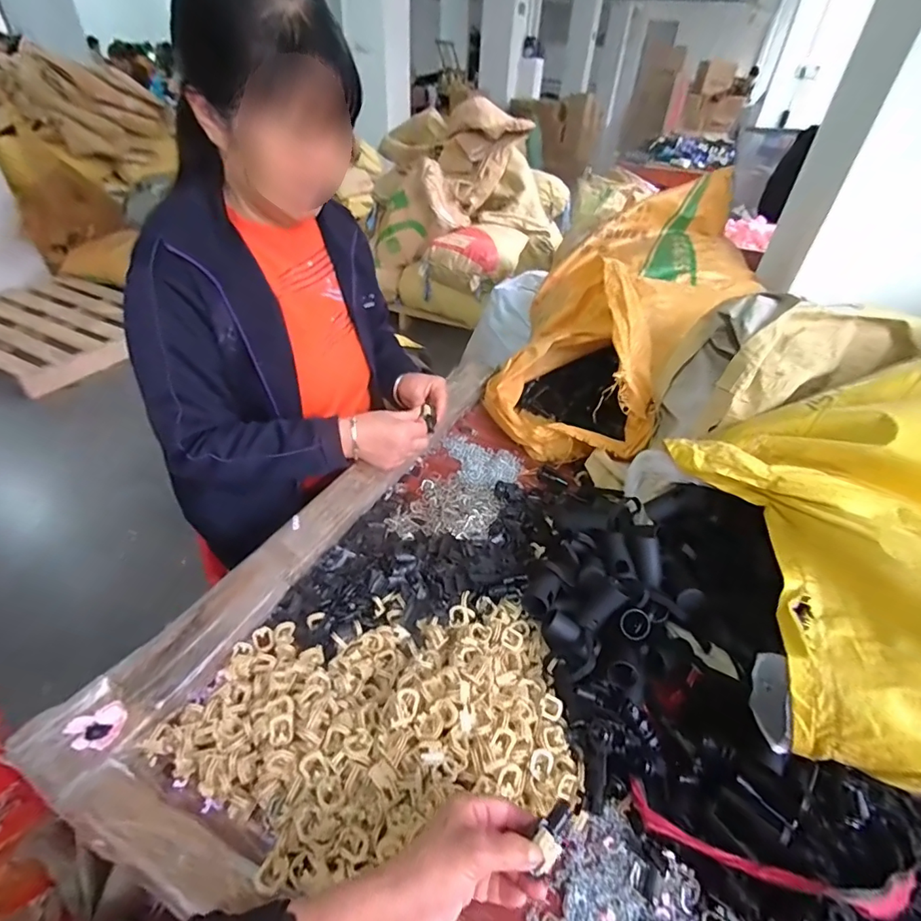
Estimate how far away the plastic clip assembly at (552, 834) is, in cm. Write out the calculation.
Endpoints: (559, 800), (540, 876)
True size ≈ 5.7 cm
Size in pixels = √((559 - 540)² + (876 - 800)²) = 78 px
Focal length ≈ 470 px
Depth = focal length · true size / size in pixels = 470 · 5.7 / 78 = 34.3 cm
